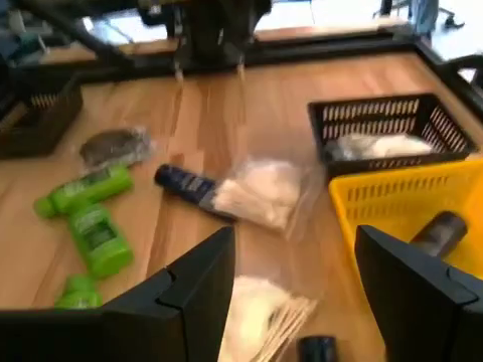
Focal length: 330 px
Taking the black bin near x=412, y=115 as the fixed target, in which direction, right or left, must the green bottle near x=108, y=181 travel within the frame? Right
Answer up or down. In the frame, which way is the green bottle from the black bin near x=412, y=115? Down
